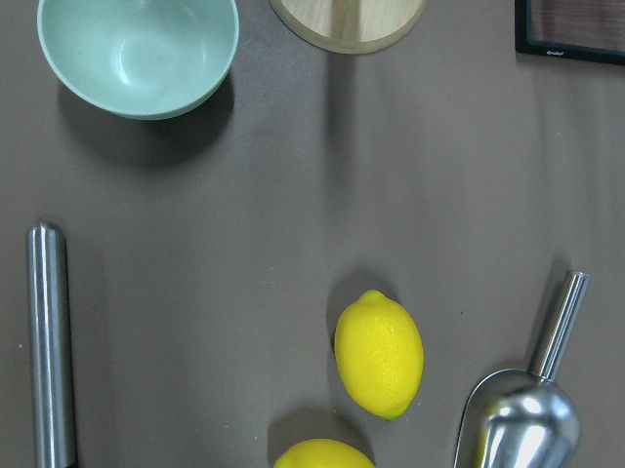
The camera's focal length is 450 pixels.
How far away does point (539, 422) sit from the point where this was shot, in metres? 0.355
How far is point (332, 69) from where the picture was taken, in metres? 0.390
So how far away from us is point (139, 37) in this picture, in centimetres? 36.3
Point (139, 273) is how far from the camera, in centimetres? 35.0
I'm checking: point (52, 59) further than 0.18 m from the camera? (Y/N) Y
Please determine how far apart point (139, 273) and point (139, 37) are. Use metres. 0.189
